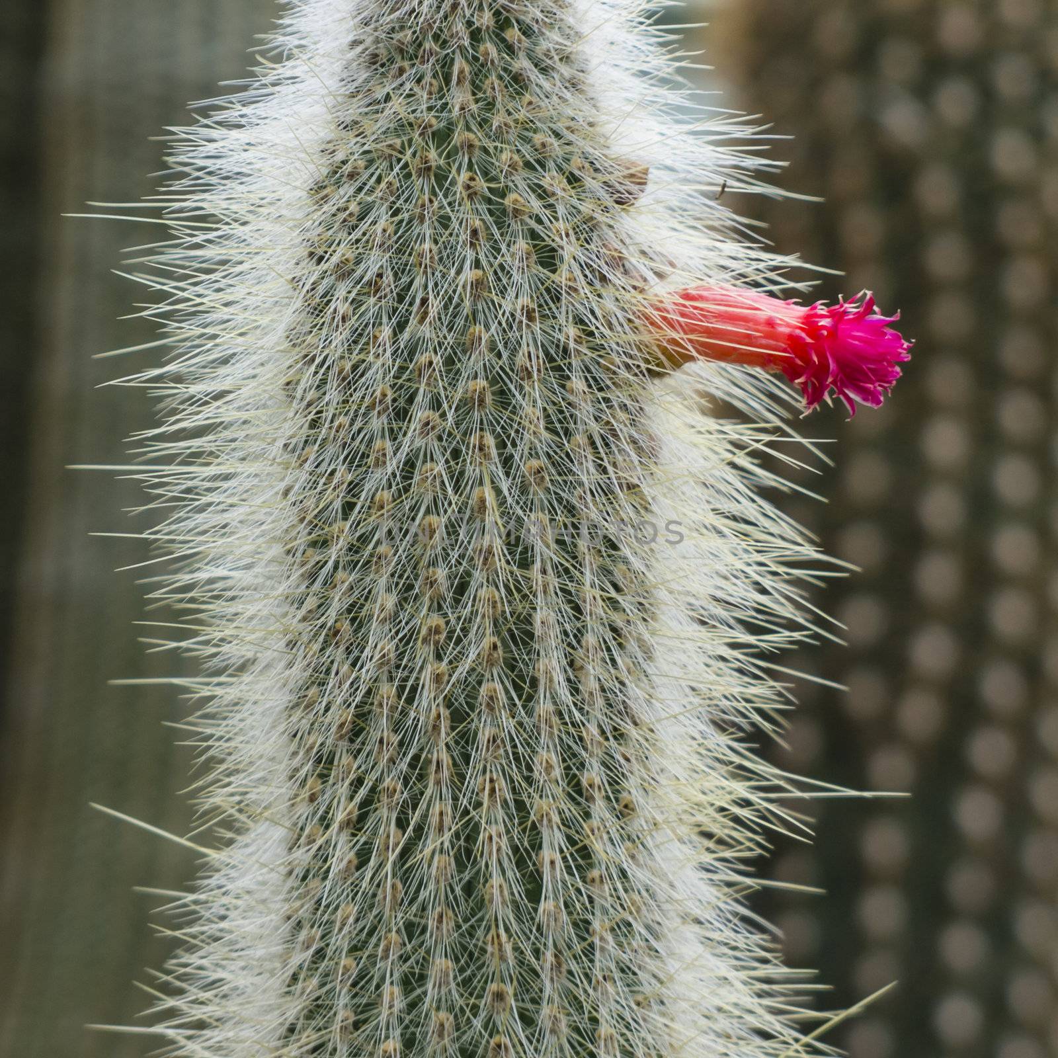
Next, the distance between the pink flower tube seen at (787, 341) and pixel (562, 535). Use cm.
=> Around 5.2 centimetres.
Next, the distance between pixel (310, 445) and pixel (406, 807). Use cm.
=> Around 6.6 centimetres.
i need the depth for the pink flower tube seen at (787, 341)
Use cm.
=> I'd say 31.3 centimetres.
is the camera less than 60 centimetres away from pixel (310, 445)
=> Yes
